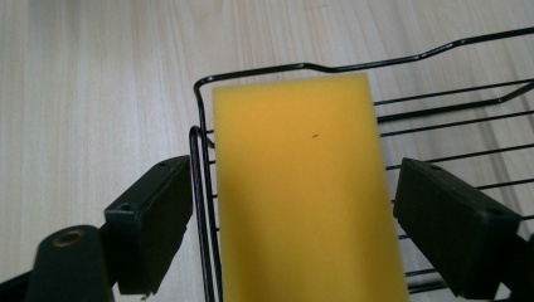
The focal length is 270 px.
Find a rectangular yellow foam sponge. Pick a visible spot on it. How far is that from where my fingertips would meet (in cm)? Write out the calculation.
Where the fingertips would meet: pixel (288, 166), depth ≈ 11.2 cm
Rectangular yellow foam sponge: pixel (310, 246), depth ≈ 10.8 cm
Ahead = object depth − fingertip depth = 10.8 − 11.2 = -0.4 cm
Right of the fingertips ≈ 0.8 cm
Down from the fingertips ≈ 3.1 cm
Total distance = √(ahead² + right² + down²) = √((-0.4)² + 0.8² + 3.1²) = 3.2 cm
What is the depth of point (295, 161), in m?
0.12
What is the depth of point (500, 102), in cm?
18.3
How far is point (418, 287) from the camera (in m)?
0.16
